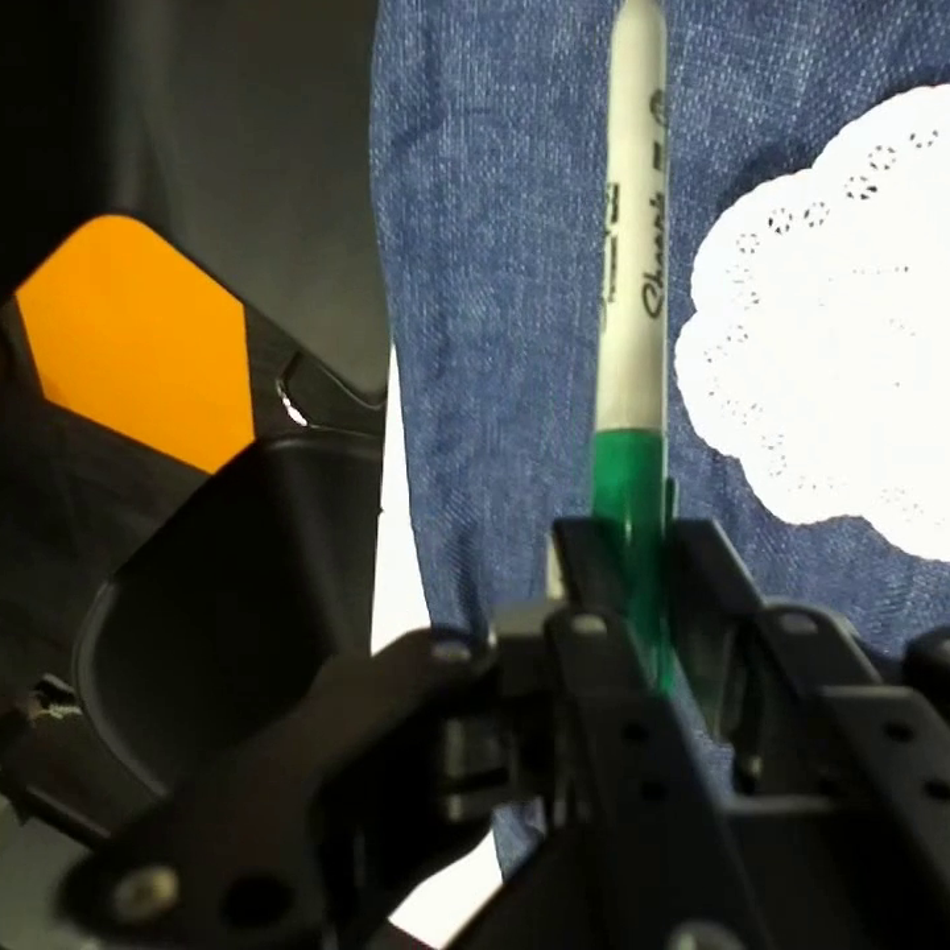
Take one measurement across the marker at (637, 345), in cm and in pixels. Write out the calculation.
Real size ≈ 1.1 cm
Edge pixels: (599, 345), (665, 345)
Apparent size = 665 - 599 = 66 px
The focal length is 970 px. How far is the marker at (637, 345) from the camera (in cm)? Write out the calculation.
Depth = focal length × real size / apparent size = 970 × 1.1 / 66 = 16.2 cm
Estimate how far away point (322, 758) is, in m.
0.10
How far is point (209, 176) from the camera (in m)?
0.97
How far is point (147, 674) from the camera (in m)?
1.04
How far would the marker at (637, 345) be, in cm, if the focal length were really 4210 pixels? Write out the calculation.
Depth = focal length × real size / apparent size = 4210 × 1.1 / 66 = 70.2 cm
